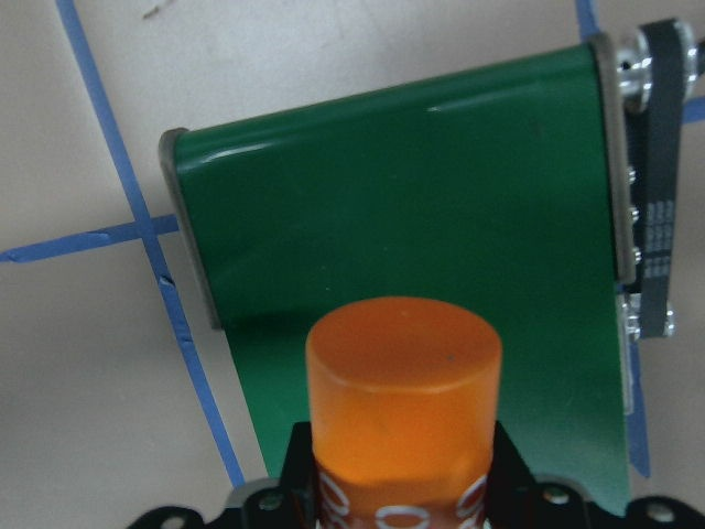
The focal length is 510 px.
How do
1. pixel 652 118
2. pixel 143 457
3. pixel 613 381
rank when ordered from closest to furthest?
pixel 652 118, pixel 613 381, pixel 143 457

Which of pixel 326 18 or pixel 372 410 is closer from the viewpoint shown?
pixel 372 410

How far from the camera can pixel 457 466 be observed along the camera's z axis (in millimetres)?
115

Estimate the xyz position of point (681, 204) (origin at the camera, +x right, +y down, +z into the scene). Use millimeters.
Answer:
(148, -28, 232)

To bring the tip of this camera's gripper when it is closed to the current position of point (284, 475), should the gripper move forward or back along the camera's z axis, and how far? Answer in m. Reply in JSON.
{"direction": "back", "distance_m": 0.040}

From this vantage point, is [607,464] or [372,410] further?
[607,464]

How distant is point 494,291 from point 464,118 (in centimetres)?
6.1

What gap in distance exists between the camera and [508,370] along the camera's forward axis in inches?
7.54

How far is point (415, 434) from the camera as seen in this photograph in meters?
0.111

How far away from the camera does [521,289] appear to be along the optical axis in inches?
7.13

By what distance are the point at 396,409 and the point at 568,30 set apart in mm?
189

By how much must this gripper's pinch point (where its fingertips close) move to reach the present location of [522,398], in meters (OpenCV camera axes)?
(0.051, -0.007, 0.034)

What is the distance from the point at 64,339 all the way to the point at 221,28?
21.6 cm

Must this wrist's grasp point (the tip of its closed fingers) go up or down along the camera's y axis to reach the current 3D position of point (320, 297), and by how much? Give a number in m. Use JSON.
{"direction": "up", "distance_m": 0.046}

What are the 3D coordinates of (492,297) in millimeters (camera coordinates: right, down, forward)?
(49, 11, 184)

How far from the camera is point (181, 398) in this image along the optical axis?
32.0 centimetres

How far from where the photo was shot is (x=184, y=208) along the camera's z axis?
0.636ft

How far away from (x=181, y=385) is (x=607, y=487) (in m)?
0.238

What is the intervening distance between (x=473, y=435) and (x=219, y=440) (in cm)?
24.8

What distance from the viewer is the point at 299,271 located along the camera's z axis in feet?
0.635

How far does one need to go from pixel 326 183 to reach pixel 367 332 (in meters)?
0.071

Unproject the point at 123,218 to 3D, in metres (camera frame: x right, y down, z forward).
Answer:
(-0.131, -0.027, 0.288)

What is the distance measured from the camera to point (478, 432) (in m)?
0.118

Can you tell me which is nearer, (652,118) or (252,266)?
(652,118)

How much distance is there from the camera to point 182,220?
7.74 inches

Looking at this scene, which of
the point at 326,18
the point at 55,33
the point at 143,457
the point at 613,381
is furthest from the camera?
the point at 143,457

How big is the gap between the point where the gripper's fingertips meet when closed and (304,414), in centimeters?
6.2
